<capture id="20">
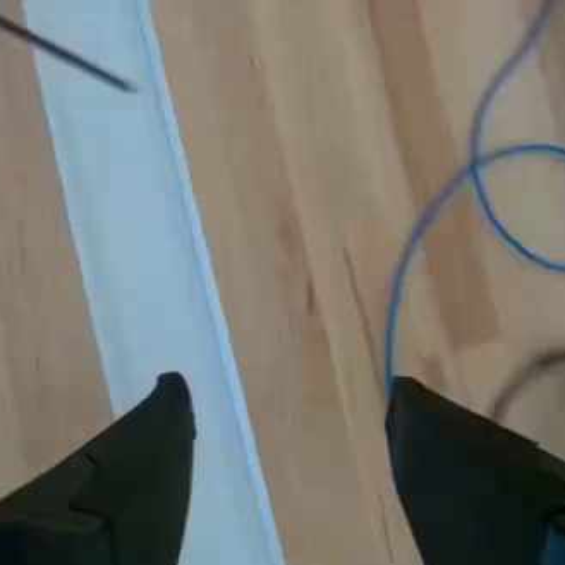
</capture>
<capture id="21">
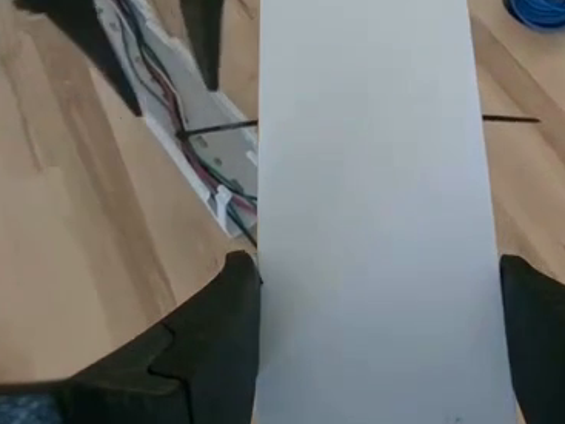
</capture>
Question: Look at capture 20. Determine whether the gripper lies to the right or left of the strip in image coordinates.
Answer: right

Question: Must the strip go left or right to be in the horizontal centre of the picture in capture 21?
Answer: left

